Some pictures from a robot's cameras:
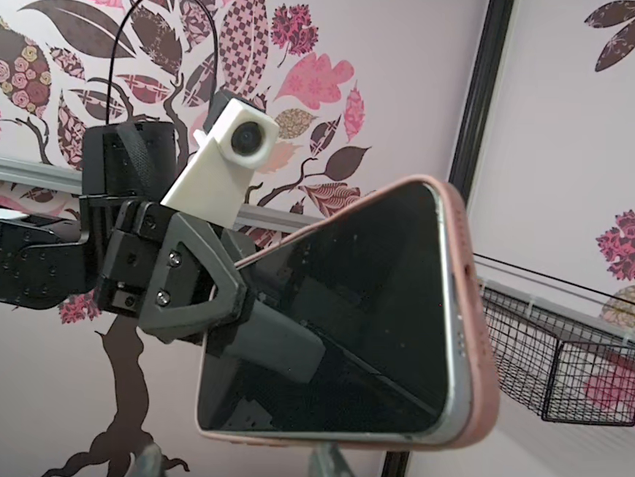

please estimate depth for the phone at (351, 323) 17.1 centimetres
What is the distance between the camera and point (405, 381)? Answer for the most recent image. 14.6 centimetres
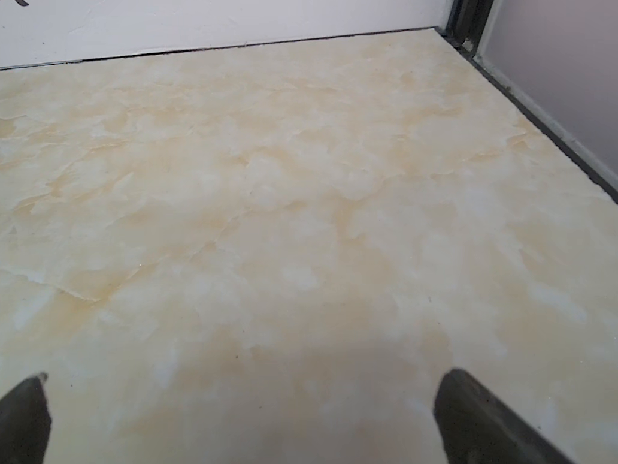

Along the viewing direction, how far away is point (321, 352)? 20.7 centimetres
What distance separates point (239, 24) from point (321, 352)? 36.1 centimetres
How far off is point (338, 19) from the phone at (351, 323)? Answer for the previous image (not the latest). 76.3 centimetres
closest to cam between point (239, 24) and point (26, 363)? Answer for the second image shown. point (26, 363)
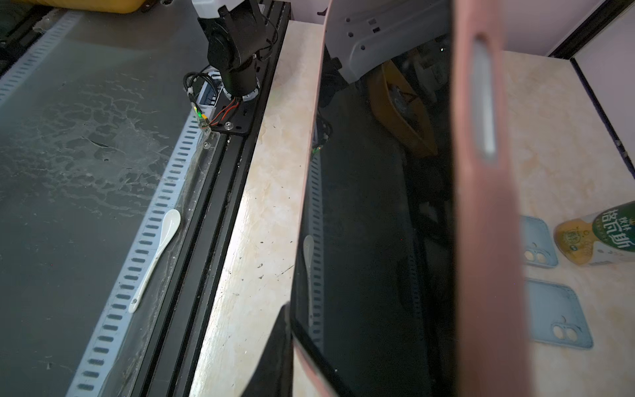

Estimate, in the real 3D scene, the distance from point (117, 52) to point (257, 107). 33.0 centimetres
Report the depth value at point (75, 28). 49.4 centimetres
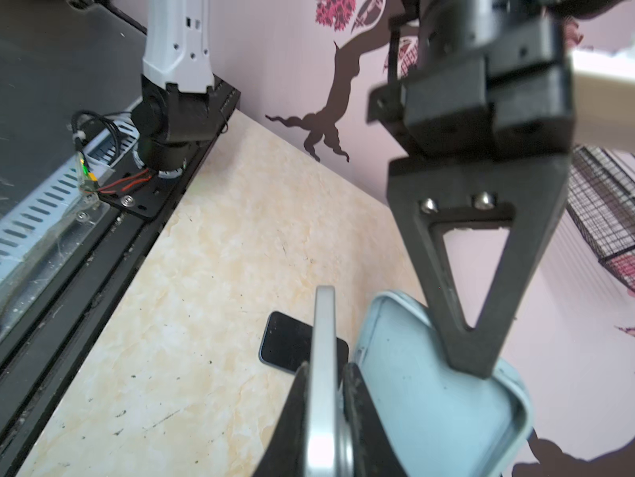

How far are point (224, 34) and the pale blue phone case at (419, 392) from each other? 70.4 centimetres
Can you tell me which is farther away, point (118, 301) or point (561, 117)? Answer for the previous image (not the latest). point (561, 117)
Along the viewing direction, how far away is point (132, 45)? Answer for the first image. 69.0 centimetres
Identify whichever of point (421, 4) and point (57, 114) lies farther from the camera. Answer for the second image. point (421, 4)
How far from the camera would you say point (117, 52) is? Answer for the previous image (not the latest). 47.0 centimetres
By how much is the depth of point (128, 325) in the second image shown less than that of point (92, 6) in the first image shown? 45.0 centimetres
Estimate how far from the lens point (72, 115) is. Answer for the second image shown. 31.0 centimetres
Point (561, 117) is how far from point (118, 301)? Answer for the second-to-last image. 84.5 centimetres
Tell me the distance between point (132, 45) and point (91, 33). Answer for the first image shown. 6.1 centimetres
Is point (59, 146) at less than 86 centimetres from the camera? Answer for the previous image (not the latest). yes
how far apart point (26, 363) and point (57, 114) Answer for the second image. 21.1 centimetres
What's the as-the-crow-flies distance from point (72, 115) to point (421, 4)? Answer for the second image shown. 40.1 centimetres
